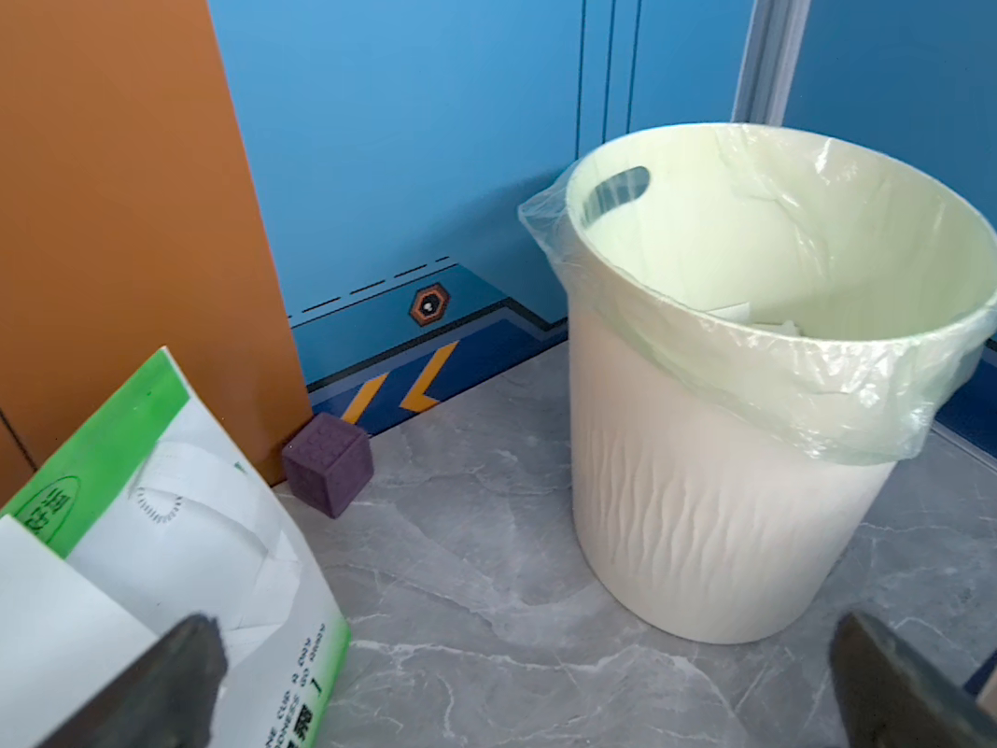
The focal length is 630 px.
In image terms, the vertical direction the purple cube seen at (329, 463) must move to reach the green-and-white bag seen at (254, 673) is down.
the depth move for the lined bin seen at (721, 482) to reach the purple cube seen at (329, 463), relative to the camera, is farther
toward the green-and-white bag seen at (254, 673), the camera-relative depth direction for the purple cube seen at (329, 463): closer
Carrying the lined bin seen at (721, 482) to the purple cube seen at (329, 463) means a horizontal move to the left in the frame.
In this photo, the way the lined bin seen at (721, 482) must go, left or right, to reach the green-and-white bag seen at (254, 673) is left.
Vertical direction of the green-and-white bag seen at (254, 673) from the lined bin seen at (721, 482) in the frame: down
